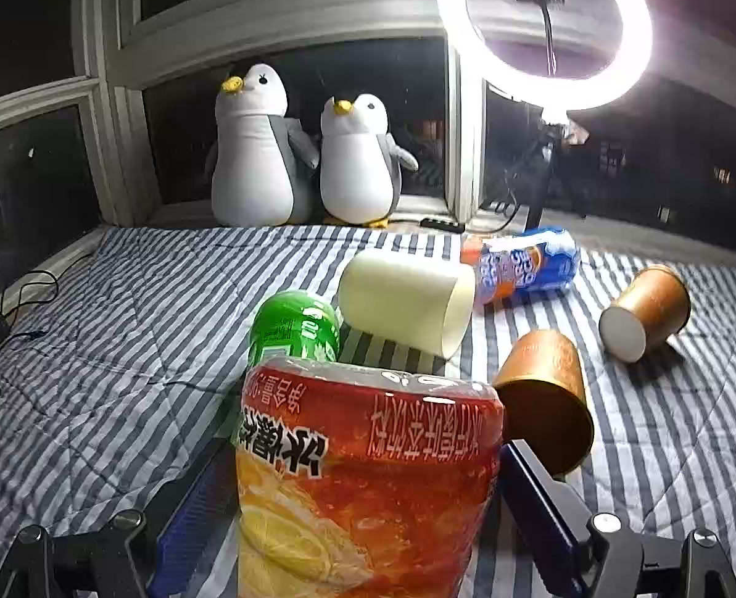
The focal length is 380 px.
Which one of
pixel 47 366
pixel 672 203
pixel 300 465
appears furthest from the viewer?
pixel 672 203

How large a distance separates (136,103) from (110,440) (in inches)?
30.30

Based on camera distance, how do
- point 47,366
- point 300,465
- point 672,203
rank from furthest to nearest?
point 672,203 > point 47,366 > point 300,465

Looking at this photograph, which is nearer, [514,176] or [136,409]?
[136,409]

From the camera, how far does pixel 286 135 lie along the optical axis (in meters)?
0.553

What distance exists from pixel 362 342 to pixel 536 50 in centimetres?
51.9

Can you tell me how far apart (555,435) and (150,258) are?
1.912ft

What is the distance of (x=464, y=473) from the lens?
0.083m

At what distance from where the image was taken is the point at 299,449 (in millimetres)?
82

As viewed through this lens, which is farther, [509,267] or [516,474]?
[509,267]

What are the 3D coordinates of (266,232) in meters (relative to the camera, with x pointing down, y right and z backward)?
(-0.103, -0.153, -0.557)

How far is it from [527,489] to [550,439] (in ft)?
0.443

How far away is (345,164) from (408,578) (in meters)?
0.548

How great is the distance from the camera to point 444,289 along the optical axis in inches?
10.61

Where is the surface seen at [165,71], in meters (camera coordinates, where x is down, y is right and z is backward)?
(-0.473, -0.400, -0.587)

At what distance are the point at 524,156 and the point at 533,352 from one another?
1.386ft

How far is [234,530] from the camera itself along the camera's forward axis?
0.582 ft

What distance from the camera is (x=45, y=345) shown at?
13.68 inches

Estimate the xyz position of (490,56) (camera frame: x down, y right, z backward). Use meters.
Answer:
(-0.323, 0.158, -0.407)

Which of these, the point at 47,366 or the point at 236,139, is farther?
the point at 236,139

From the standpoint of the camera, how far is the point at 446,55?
50.9cm

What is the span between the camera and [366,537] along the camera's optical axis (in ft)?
0.251

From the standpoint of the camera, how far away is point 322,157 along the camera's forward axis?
56.8 centimetres
